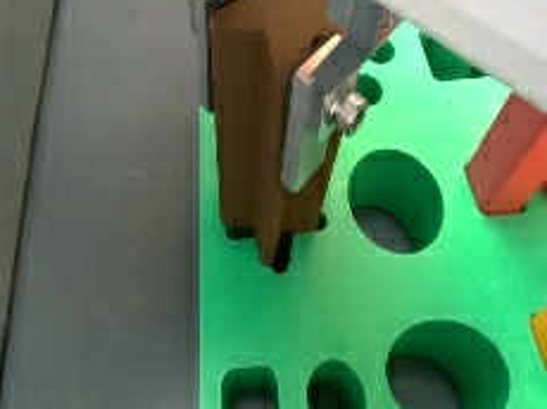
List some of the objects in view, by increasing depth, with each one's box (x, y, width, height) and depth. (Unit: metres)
1. yellow block: [530, 309, 17, 60]; 0.176 m
2. red block: [466, 93, 81, 121]; 0.187 m

